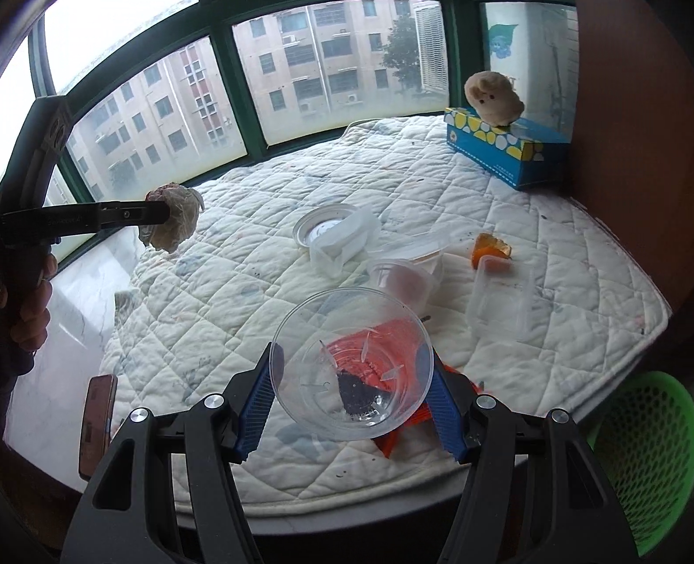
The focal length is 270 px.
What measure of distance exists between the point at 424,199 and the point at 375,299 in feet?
1.008

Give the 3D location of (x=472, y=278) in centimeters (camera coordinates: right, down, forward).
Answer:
(13.3, -0.4, 26.8)

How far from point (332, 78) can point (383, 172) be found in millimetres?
367

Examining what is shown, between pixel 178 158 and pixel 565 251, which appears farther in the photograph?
pixel 178 158

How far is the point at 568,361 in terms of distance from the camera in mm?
179

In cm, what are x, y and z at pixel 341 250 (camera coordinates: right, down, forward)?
(-0.5, -3.4, 29.2)

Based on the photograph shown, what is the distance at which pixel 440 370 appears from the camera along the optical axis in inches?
3.68

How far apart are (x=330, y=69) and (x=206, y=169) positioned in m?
0.439

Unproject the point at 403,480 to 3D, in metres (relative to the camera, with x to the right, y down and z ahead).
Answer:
(0.040, 0.143, 0.154)

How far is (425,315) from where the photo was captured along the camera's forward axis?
24.9 centimetres

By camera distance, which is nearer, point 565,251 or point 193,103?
point 565,251

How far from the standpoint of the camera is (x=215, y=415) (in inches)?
2.62

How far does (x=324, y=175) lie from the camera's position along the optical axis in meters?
0.495

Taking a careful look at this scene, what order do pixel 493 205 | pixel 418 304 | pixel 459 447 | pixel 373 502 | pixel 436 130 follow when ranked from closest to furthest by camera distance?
pixel 459 447 < pixel 373 502 < pixel 418 304 < pixel 493 205 < pixel 436 130

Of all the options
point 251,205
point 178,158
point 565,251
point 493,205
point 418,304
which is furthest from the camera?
point 178,158

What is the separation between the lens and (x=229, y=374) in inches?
9.62

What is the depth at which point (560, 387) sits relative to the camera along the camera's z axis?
6.55 inches

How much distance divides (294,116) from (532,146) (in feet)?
1.904

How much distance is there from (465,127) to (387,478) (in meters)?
0.530

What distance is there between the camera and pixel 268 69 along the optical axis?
0.505m

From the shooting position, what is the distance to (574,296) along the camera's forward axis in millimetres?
218

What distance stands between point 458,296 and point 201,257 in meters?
0.374

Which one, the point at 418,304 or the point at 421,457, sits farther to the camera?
the point at 418,304
